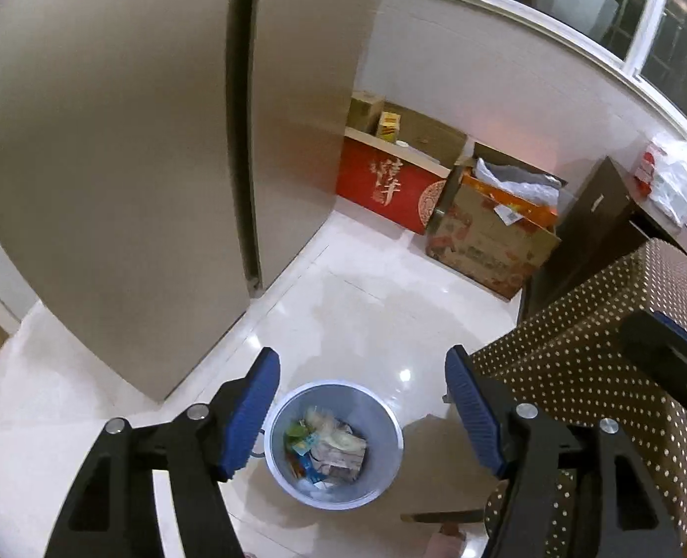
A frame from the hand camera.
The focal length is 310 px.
Work out whether point (x=346, y=391) or point (x=407, y=115) is the more distant one.
A) point (x=346, y=391)
B) point (x=407, y=115)
-> B)
what is distance of point (x=500, y=141) to the camera
A) 0.487m
B) 1.970m
C) 0.979m
-> C)
Guess how far point (x=484, y=363) is from the lens.
A) 0.263m
B) 0.105m
C) 0.166m
D) 0.414m
-> D)
Which of these is closer to the viewer: point (x=265, y=321) or point (x=379, y=71)?
A) point (x=379, y=71)
B) point (x=265, y=321)
-> B)
